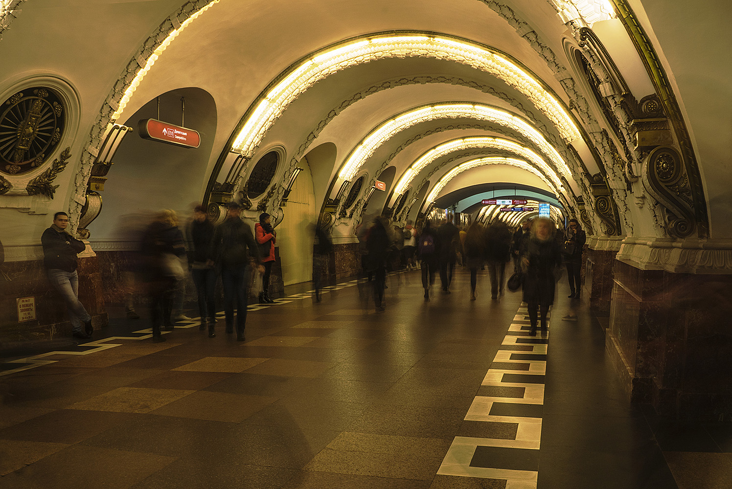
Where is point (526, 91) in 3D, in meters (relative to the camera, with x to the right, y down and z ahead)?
(2.85, -2.72, 10.67)

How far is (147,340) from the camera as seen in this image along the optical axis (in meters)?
7.20

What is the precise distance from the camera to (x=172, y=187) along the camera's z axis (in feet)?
38.0

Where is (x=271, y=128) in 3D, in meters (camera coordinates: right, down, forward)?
(-1.98, -2.45, 12.65)

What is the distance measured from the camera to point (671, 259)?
14.6ft

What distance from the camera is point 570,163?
12539 mm

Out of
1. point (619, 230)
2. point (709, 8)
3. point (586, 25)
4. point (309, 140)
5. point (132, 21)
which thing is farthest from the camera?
point (309, 140)

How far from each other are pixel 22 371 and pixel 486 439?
438cm

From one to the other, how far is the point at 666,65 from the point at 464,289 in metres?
9.62

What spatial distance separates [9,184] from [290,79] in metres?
6.04

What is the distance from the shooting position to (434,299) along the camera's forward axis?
37.2ft

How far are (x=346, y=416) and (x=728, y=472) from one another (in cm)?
224

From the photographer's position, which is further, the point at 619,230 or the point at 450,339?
the point at 619,230

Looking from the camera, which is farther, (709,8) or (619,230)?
(619,230)

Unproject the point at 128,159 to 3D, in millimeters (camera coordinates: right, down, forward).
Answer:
(-4419, -1591, 11203)

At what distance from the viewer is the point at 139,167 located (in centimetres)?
1129

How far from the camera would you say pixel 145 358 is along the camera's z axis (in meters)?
6.07

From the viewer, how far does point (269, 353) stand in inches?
245

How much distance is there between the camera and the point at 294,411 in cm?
418

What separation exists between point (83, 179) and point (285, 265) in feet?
25.7

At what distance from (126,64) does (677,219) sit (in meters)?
6.95

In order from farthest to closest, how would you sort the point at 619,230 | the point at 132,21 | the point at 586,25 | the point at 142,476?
the point at 619,230, the point at 132,21, the point at 586,25, the point at 142,476

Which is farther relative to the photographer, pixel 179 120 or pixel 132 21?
pixel 179 120
